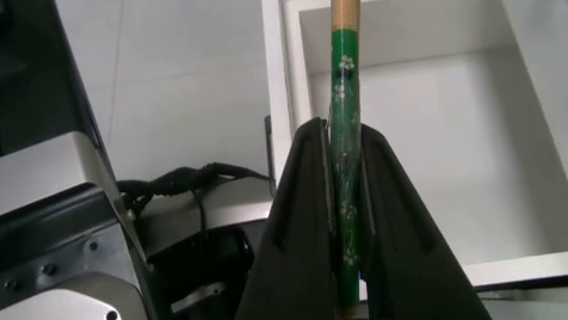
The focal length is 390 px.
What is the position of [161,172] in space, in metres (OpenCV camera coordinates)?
(-0.313, 0.030, 1.040)

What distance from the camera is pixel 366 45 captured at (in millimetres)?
498

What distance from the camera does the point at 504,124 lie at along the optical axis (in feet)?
1.628

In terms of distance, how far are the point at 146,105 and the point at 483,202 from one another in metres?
0.918

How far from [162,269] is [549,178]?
0.614 m

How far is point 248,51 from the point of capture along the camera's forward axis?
3.550 feet

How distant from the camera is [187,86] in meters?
1.098

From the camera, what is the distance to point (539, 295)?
38.5cm

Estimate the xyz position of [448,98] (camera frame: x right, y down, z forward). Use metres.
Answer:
(0.224, -0.084, 0.519)

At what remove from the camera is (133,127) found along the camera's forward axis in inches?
43.33

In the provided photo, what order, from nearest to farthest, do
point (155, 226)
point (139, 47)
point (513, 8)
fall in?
point (513, 8) → point (155, 226) → point (139, 47)

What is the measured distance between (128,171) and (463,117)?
2.812 ft

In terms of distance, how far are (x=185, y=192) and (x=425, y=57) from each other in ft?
1.540

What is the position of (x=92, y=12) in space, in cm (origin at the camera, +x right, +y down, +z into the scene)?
(-59.4, -46.1, 124.4)

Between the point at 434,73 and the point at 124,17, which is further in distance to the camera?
the point at 124,17

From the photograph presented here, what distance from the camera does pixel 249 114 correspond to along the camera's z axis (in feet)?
3.381

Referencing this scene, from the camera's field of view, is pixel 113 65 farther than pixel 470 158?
Yes

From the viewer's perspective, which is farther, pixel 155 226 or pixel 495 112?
pixel 155 226

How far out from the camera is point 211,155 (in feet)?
3.359

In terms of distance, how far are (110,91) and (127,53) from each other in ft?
0.410

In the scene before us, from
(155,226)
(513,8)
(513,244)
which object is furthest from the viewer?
(155,226)

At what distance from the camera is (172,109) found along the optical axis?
108.9 centimetres

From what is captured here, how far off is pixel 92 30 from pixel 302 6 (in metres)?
1.024
